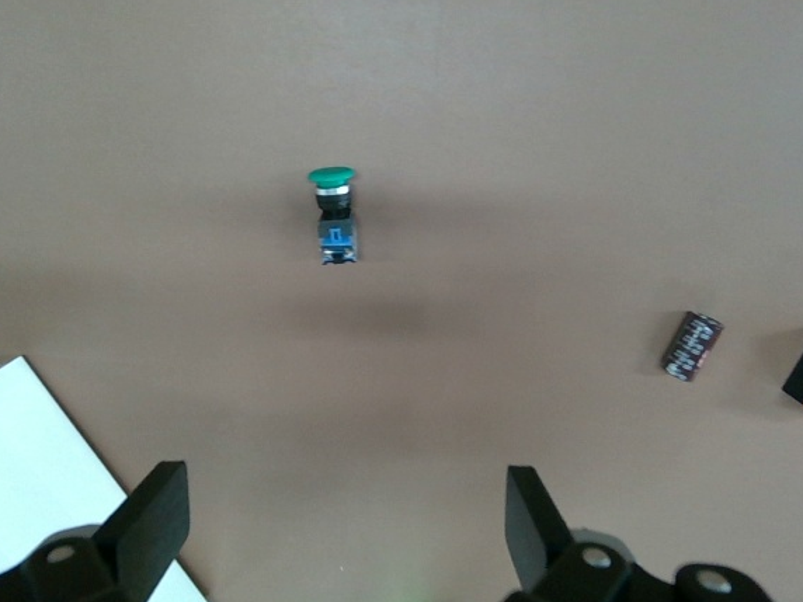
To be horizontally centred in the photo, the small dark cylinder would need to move left.
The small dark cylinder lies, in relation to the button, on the right side of it in the image.
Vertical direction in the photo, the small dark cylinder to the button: up.
